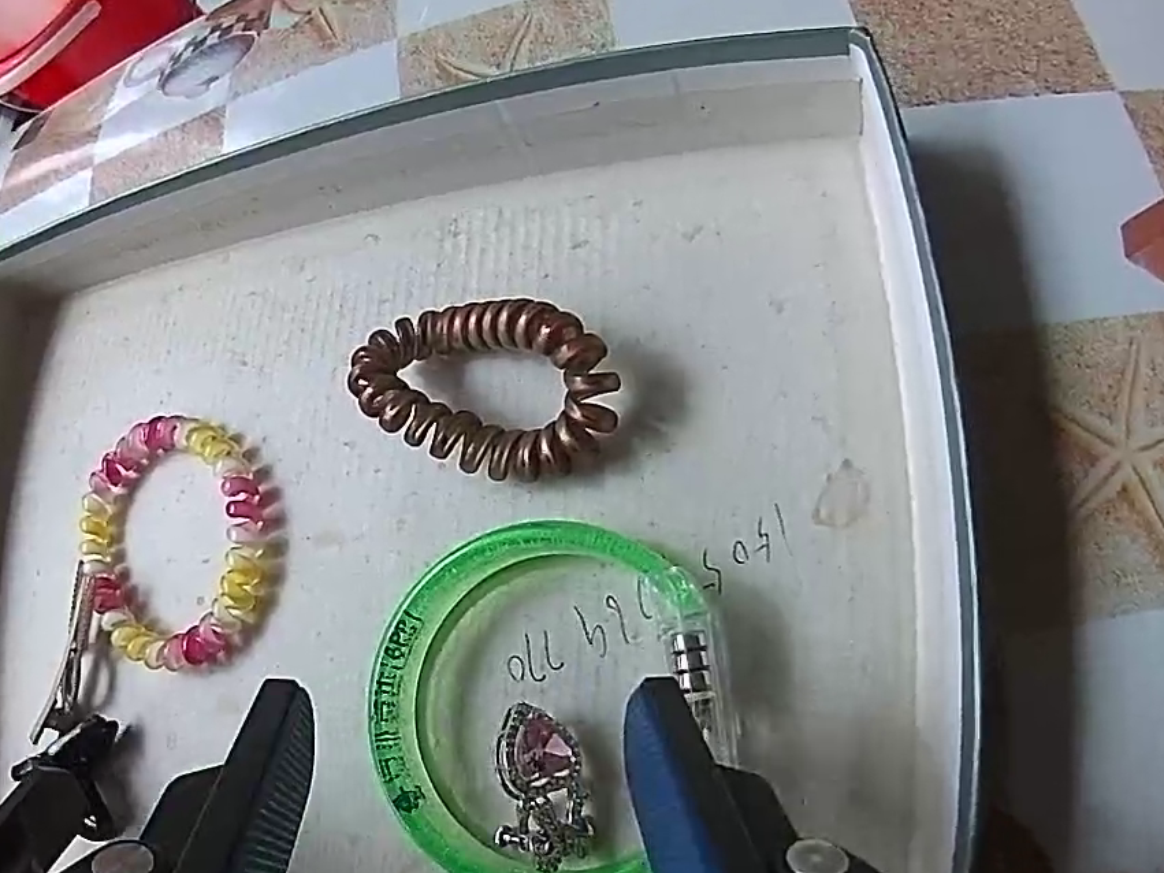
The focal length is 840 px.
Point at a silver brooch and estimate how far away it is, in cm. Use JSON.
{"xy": [543, 782], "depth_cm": 15.2}
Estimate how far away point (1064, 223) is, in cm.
14.7
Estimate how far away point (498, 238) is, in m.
0.201
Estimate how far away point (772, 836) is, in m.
0.083
